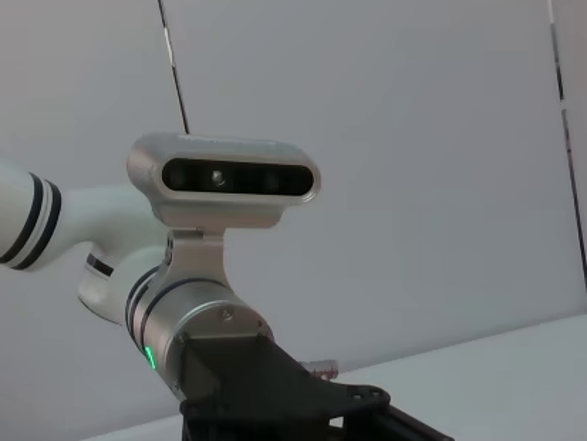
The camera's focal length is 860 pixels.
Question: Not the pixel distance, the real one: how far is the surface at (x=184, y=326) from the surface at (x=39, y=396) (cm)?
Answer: 48.4

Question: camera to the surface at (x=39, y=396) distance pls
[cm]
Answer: 83.3

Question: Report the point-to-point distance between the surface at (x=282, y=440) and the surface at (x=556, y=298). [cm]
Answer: 70.4

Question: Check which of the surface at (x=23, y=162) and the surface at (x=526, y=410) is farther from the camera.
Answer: surface at (x=23, y=162)

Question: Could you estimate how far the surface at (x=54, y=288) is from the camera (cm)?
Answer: 83.0

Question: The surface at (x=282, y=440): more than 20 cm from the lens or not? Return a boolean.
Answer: true

